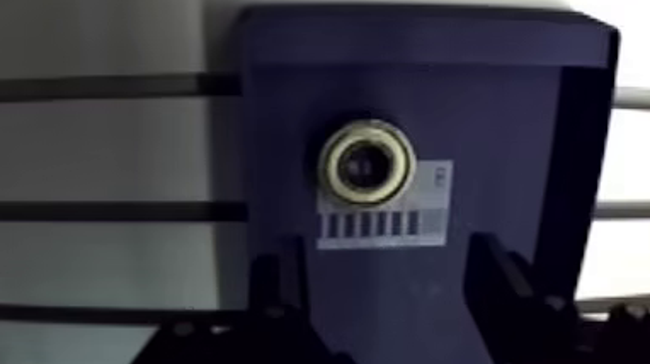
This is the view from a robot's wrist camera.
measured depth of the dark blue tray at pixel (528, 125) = 23.6 cm.
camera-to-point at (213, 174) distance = 23.9 cm.
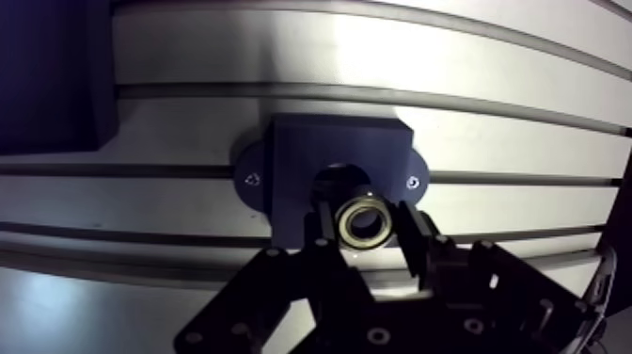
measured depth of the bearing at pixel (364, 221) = 18.2 cm.
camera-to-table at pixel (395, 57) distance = 19.2 cm.
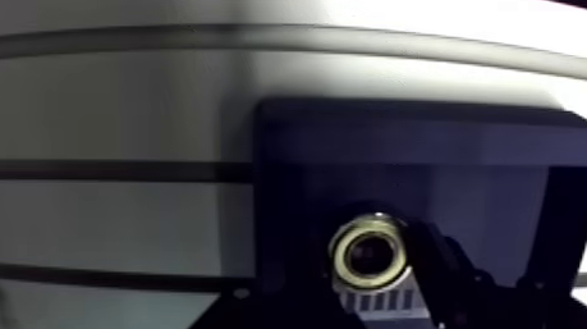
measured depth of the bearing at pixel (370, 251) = 17.8 cm.
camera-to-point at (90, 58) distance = 16.3 cm.
